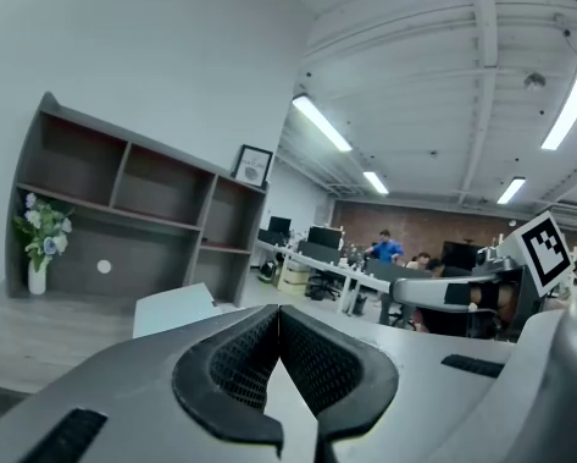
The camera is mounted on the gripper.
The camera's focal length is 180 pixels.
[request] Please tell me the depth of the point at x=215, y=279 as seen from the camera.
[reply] The camera sees the point at x=215, y=279 at a depth of 84.3 cm.
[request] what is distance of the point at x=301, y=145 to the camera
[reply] Along the camera's viewing axis, the point at x=301, y=145 is 340.4 cm out.
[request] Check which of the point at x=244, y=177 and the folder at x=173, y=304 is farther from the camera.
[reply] Of the two, the point at x=244, y=177 and the folder at x=173, y=304, the farther is the point at x=244, y=177.
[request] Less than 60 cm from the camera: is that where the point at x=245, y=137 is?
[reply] No.
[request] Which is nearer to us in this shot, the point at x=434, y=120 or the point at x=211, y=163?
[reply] Out of the point at x=434, y=120 and the point at x=211, y=163, closest to the camera is the point at x=211, y=163.
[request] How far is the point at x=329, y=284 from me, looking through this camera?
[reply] The depth at the point at x=329, y=284 is 393.0 cm.
